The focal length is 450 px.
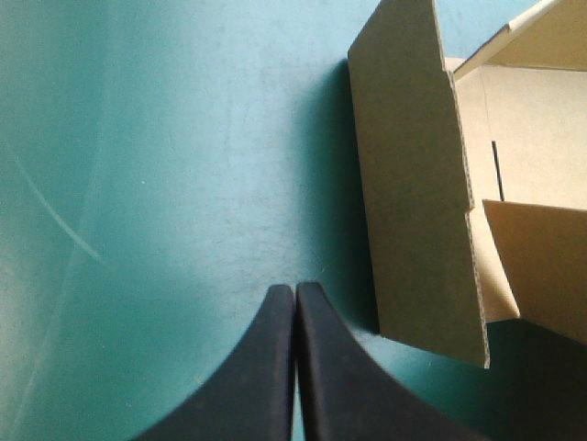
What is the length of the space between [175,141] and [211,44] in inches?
2.39

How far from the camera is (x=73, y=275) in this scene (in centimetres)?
22.6

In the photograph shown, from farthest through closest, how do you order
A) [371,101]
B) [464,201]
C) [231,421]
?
[371,101]
[464,201]
[231,421]

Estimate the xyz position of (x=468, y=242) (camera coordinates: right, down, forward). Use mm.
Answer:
(72, 18, 183)

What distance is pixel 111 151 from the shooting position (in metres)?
0.238

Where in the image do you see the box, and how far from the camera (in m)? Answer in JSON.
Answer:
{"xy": [413, 175], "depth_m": 0.219}

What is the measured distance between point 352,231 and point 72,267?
153 millimetres

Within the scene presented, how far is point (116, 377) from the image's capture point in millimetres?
228

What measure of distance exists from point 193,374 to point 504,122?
255 mm

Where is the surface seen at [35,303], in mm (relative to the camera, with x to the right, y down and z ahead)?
(-122, 51, 220)

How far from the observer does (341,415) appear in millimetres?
63

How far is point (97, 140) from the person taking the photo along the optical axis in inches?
9.31

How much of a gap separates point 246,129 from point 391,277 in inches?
4.58

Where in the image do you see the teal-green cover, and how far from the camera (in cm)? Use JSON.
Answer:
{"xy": [138, 184], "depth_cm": 24.0}

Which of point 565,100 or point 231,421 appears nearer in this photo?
point 231,421

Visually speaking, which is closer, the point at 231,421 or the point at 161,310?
the point at 231,421

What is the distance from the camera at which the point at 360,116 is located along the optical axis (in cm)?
27.3

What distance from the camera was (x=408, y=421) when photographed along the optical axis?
6.1 centimetres

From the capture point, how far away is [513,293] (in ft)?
0.957
